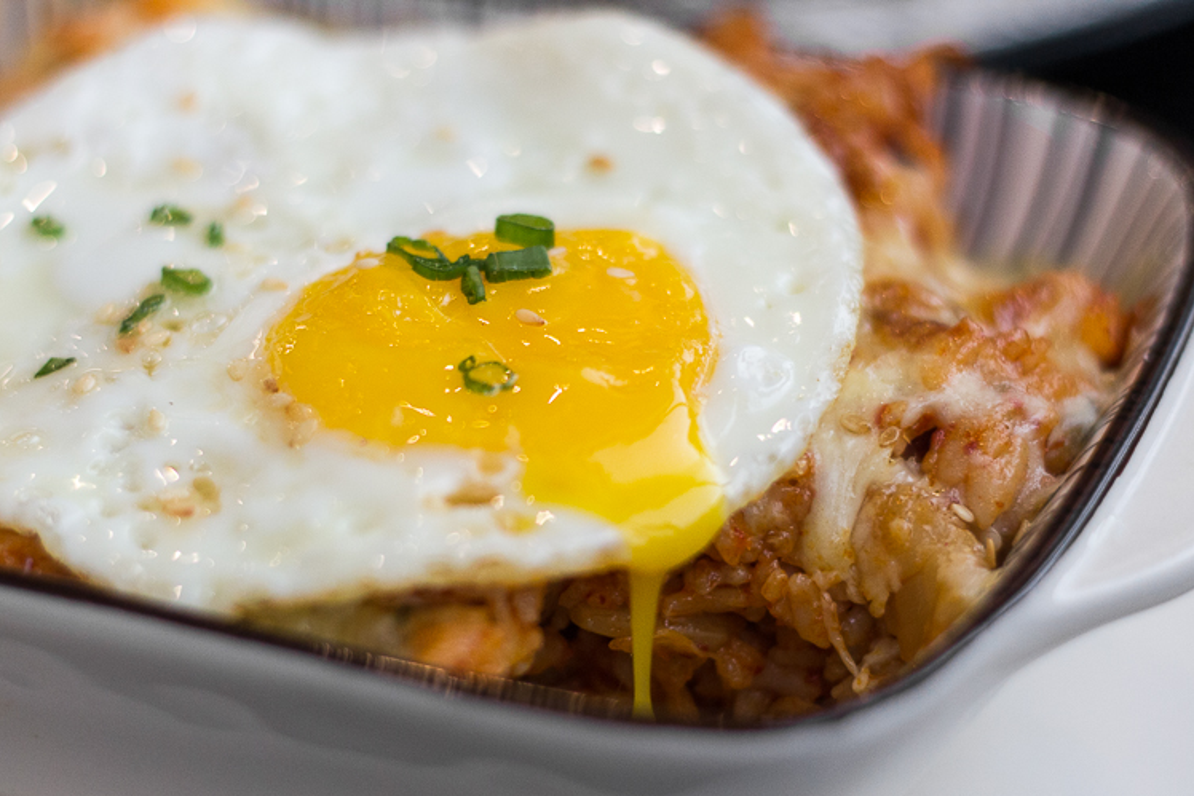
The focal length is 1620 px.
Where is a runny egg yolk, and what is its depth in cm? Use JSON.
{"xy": [559, 398], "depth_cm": 17.6}
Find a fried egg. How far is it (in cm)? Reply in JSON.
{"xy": [342, 372], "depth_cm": 17.9}
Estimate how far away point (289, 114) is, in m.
0.23
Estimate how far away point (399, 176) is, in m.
0.22
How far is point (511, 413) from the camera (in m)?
0.17
